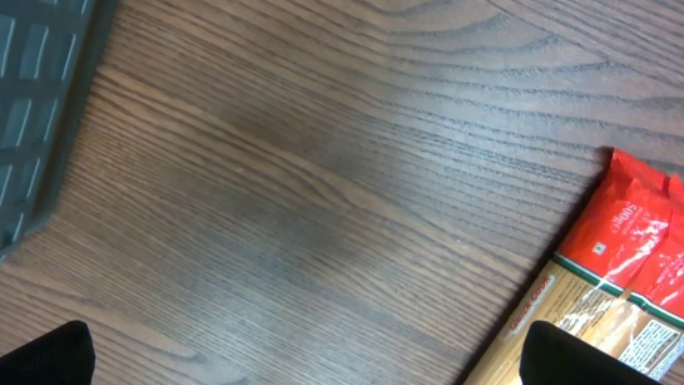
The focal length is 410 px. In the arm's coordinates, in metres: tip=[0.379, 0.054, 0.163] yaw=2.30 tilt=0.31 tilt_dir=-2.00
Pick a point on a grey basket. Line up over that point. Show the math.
Grey basket: pixel (3, 31)
Where the gripper would land: (334, 207)
Error right in the picture: about -0.132 m
Error up in the picture: about 0.087 m
Picture right, in the arm's axes = (cos(yaw), sin(yaw)) = (cos(2.30), sin(2.30)) = (-0.666, 0.746)
Picture up, in the arm's axes = (-sin(yaw), cos(yaw)) = (-0.746, -0.666)
Move = error right * picture right + error up * picture up = -0.132 * (-0.666, 0.746) + 0.087 * (-0.746, -0.666) = (0.023, -0.156) m
Goal = tip + move = (0.379, 0.054) + (0.023, -0.156) = (0.402, -0.102) m
Distance to move = sqrt(0.023^2 + (-0.156)^2) = 0.158 m
Lined up to begin with (within 0.02 m)? 0.158 >= 0.02, so no
